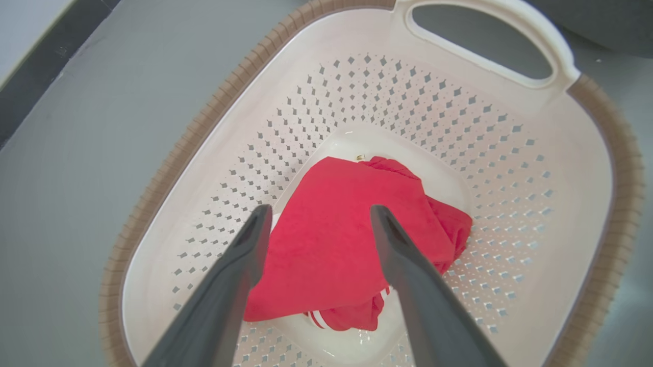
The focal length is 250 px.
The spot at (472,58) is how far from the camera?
0.161 meters

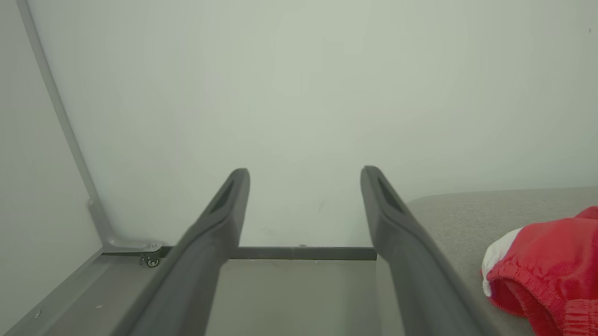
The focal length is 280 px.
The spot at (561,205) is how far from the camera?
0.413 meters

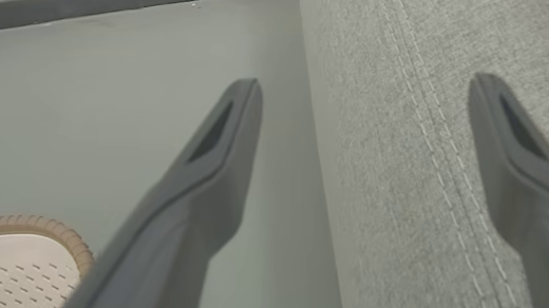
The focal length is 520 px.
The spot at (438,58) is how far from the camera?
0.180 meters

